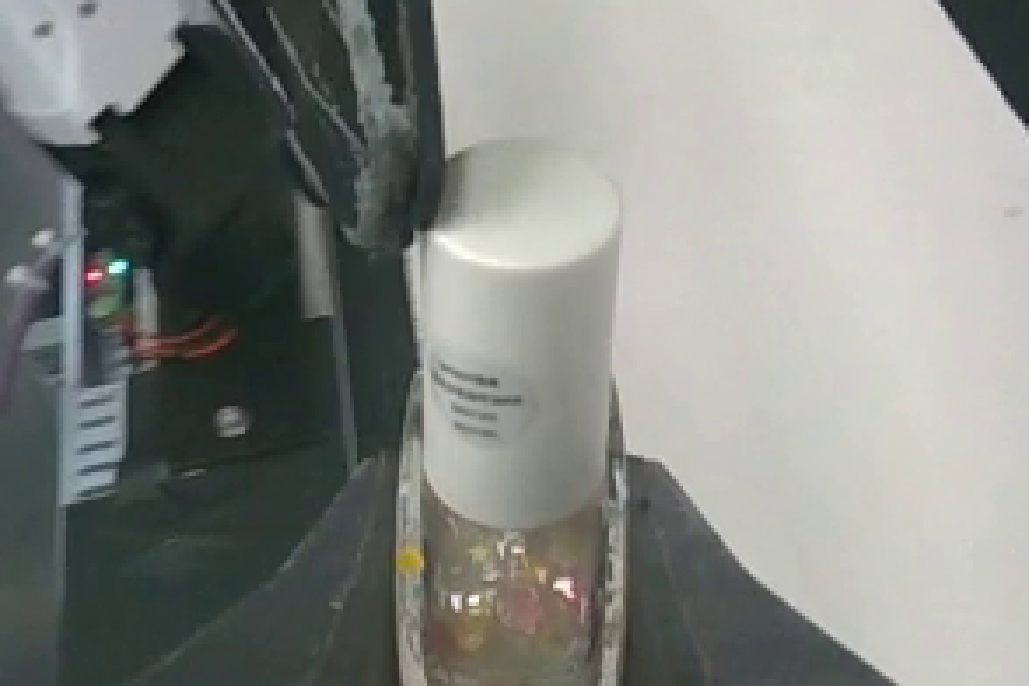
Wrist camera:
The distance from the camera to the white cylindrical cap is 10.5 centimeters.
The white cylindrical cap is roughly 1.5 centimeters across.
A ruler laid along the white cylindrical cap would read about 3.3 centimeters.
